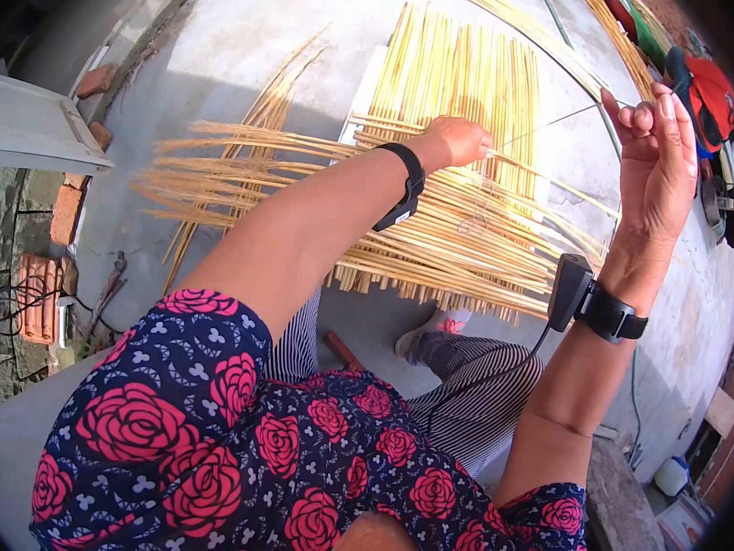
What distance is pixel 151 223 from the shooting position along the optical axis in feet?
2.134

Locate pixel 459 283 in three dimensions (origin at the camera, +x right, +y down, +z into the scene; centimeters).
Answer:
(15.6, 1.3, 46.1)

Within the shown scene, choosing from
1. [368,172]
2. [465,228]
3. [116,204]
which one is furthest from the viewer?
[116,204]

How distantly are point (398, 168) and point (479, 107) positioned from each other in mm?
352

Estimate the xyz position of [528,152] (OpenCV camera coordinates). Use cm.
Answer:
(33.7, -25.6, 47.7)

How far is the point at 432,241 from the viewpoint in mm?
467

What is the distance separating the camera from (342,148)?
17.85 inches

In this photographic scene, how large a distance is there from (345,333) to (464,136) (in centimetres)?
58.3

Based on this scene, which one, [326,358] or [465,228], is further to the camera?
[326,358]

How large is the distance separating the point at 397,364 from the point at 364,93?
2.225 feet

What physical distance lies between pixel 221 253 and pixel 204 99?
78.4cm

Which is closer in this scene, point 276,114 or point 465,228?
point 465,228

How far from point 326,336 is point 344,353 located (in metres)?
0.067

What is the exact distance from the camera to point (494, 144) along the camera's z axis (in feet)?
1.524

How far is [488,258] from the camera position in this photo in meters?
0.482

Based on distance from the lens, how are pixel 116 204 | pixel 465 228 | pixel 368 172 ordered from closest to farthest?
pixel 368 172, pixel 465 228, pixel 116 204

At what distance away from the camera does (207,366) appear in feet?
0.365

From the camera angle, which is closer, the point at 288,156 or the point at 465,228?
the point at 465,228

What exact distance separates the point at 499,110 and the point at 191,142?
2.068ft

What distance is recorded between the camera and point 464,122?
1.060 ft

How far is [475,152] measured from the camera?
332 millimetres

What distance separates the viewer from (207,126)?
1.465 feet

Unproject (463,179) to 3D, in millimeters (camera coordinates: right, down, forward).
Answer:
(165, -163, 444)
